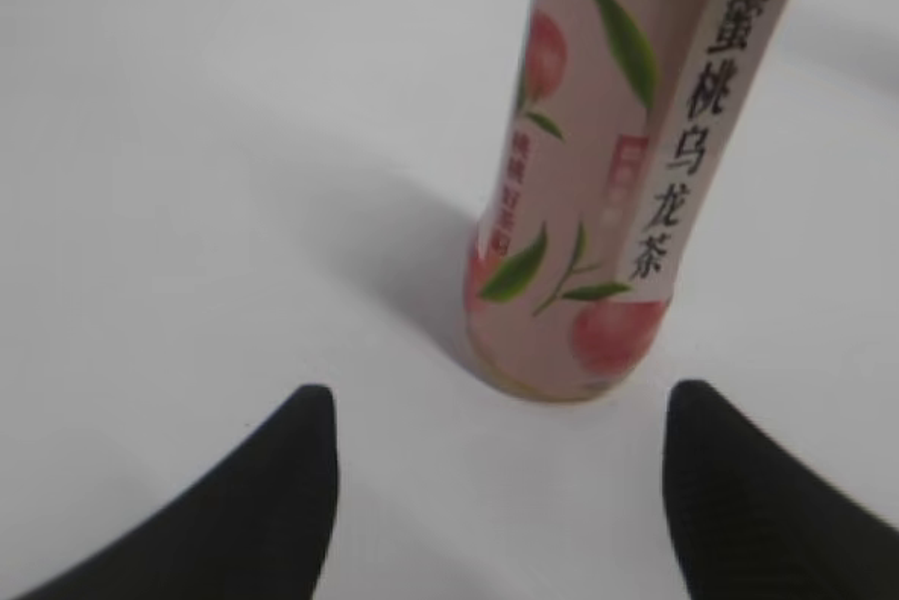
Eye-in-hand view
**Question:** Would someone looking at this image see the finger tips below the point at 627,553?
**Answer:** No.

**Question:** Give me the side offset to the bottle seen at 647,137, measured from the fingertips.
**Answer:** My estimate is 34 mm right.

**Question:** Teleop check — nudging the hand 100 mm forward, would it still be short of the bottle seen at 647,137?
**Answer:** No.

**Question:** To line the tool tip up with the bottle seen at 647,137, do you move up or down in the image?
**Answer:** The gripper should go up.

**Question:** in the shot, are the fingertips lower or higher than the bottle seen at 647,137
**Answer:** In the shot, the fingertips appear lower than the bottle seen at 647,137.

